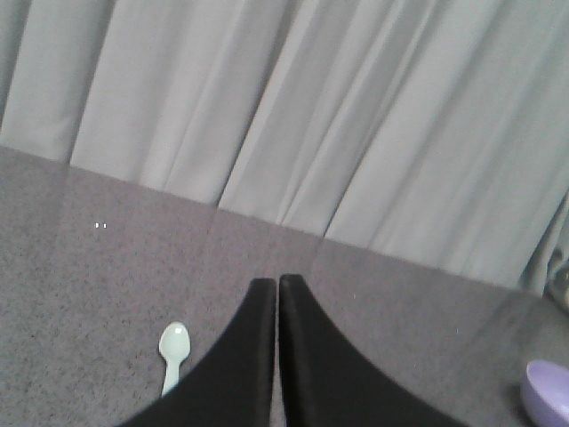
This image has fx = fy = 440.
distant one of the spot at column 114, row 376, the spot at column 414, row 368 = the spot at column 414, row 368
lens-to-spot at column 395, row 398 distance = 2.6 inches
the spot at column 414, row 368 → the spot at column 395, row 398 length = 23.5 inches
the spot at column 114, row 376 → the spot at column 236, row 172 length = 18.1 inches
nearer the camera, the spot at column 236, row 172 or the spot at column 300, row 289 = the spot at column 300, row 289
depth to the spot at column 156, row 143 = 31.6 inches
